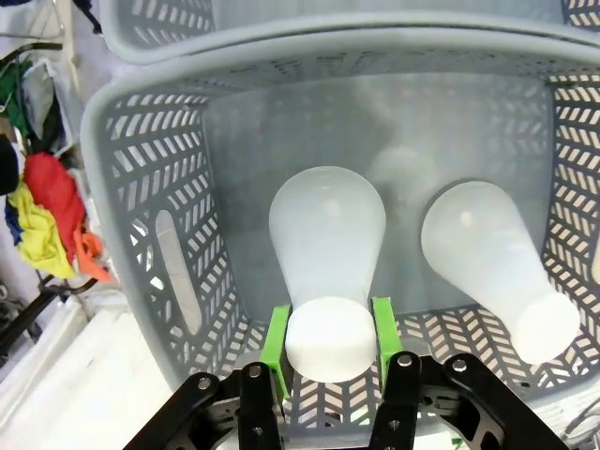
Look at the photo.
How far from the camera would you say the spot at (406,298) is (centimetres)? No need to be exact. Leave out the unit. 29
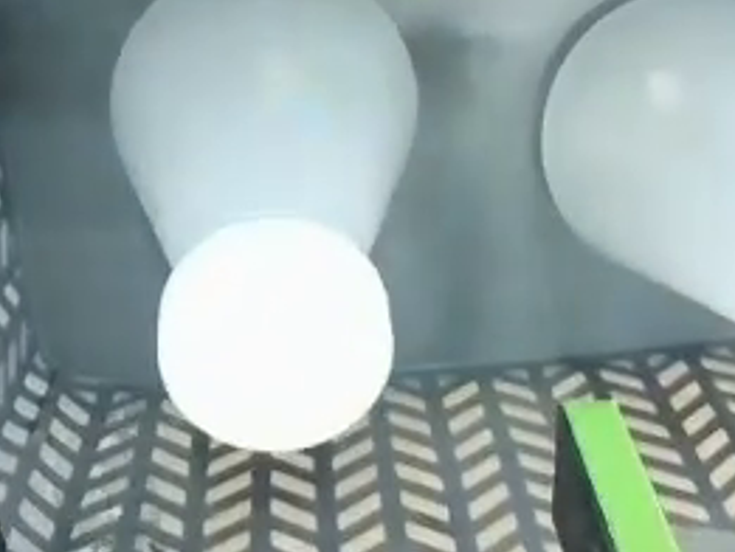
How far from the camera would you say the spot at (499,108) is (centimetres)? No need to be exact. Leave out the unit. 29
